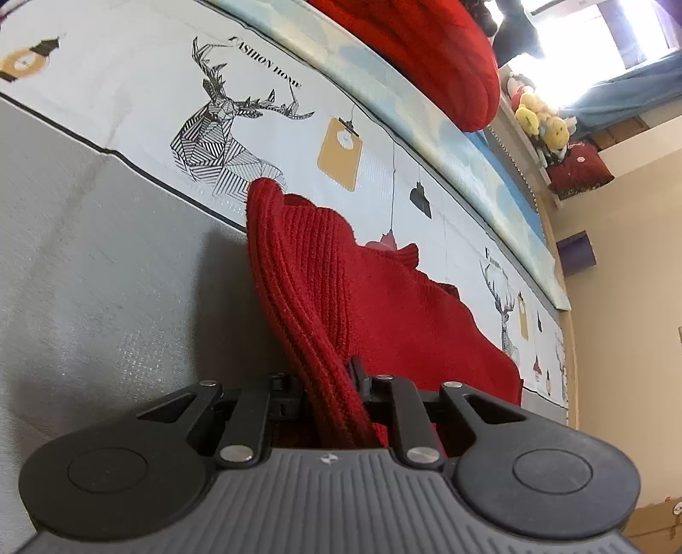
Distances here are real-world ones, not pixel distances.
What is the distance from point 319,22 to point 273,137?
0.423 m

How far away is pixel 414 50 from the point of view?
1.856 feet

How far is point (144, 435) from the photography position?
0.062 meters

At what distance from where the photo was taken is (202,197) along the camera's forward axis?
23.7cm

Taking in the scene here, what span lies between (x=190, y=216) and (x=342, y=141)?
24.5cm

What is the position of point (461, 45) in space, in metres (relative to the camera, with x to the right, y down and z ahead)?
(0.285, -0.529, 0.508)

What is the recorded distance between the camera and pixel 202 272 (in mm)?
222

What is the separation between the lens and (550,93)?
1421 mm

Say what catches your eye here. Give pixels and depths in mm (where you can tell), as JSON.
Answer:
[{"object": "red ribbed knit garment", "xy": [383, 298]}, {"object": "grey cover", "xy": [84, 255], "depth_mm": 164}]

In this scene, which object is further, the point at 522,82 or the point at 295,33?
the point at 522,82

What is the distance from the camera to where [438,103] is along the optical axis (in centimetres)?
68.4

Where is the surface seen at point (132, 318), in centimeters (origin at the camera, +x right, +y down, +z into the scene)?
(-13.1, 2.1, 17.8)

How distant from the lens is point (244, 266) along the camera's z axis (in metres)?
0.247

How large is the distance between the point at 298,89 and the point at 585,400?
63.23 inches

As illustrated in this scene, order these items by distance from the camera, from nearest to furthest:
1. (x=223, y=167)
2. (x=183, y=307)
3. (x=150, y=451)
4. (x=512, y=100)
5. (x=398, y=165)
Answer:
1. (x=150, y=451)
2. (x=183, y=307)
3. (x=223, y=167)
4. (x=398, y=165)
5. (x=512, y=100)

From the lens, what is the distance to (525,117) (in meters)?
1.062

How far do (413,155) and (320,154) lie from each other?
0.248 m

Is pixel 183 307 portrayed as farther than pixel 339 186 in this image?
No
